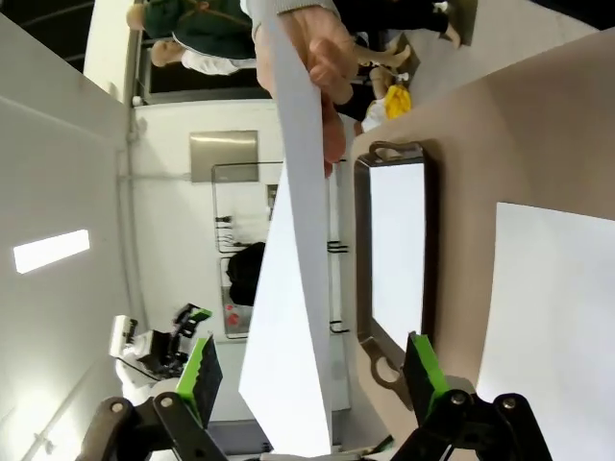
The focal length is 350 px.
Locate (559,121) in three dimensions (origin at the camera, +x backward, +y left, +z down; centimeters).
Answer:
(-21.3, -19.8, -9.5)

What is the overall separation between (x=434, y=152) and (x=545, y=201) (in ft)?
0.653

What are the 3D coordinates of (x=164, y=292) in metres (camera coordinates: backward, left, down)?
(-4.130, 1.864, 0.662)

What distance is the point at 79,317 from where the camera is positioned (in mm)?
2523

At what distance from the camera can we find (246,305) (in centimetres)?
435.3

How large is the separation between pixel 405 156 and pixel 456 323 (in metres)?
0.247

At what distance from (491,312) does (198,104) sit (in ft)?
13.994

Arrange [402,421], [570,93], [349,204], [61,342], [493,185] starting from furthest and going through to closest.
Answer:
1. [349,204]
2. [61,342]
3. [402,421]
4. [493,185]
5. [570,93]

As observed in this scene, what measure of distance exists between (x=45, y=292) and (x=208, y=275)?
7.441 feet

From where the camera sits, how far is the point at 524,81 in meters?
0.243

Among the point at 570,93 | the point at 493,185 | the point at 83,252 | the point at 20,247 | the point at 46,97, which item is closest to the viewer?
the point at 570,93

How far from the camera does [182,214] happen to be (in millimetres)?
4029

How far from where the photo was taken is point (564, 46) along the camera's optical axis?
18.7 cm

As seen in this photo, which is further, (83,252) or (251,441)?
(251,441)

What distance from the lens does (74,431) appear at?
77.61 inches

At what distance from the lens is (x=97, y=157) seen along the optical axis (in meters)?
3.026

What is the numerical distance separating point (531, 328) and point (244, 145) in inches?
160.16

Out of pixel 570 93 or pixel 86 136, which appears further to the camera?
pixel 86 136

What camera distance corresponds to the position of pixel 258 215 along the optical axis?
13.608ft

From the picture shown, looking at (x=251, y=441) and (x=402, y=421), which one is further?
(x=251, y=441)

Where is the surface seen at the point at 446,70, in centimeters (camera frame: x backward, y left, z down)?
(-171.0, -77.5, -97.2)

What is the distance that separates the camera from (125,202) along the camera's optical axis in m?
3.730

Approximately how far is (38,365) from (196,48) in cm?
227.4
